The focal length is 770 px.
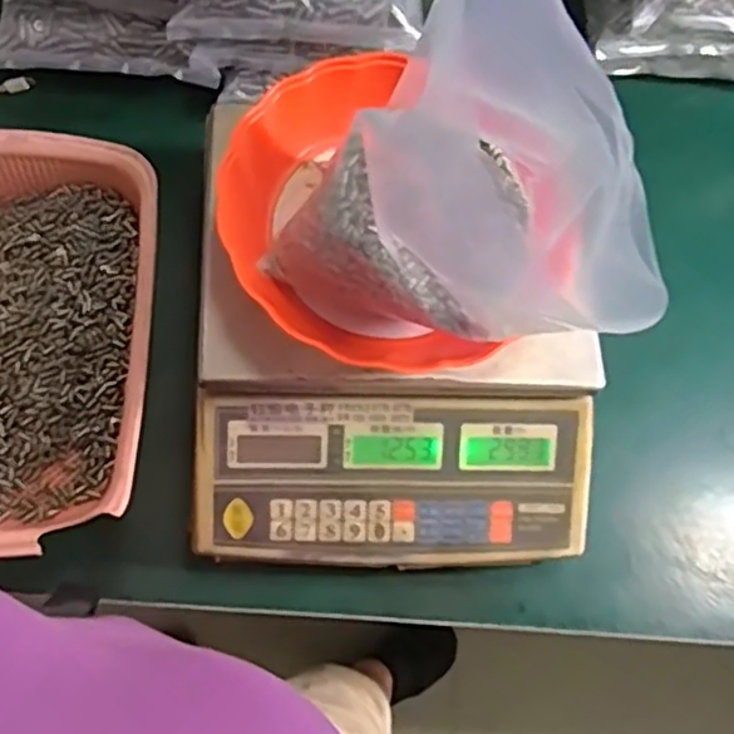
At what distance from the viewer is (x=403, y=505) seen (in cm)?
50.9

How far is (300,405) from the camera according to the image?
0.488 metres

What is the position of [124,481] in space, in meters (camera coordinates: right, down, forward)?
(-0.152, 0.071, 0.472)

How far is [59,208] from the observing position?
0.569m

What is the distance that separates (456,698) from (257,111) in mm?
1004

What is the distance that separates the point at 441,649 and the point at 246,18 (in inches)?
37.72

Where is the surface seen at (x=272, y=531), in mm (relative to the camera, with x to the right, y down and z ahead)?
(-62, 106, 499)

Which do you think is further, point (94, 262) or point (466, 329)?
point (94, 262)

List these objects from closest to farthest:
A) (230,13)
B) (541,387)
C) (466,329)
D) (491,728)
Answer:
1. (466,329)
2. (541,387)
3. (230,13)
4. (491,728)

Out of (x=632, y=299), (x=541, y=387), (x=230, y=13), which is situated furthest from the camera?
(x=230, y=13)

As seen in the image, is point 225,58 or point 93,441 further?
point 225,58

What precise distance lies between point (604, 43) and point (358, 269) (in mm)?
367

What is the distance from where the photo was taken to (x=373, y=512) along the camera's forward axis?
0.505 metres

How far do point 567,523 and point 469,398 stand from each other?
0.348 feet

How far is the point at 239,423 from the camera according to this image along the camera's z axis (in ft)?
1.593

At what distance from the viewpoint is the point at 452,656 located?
1.214 m

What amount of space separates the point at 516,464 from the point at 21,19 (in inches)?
19.70

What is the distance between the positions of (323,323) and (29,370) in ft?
0.722

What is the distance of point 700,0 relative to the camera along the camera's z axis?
2.006 ft

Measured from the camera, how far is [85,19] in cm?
57.9

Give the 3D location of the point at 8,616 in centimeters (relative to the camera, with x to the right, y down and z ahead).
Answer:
(-11.4, 7.9, 23.7)

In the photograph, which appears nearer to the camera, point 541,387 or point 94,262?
point 541,387

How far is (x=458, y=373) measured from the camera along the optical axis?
489mm
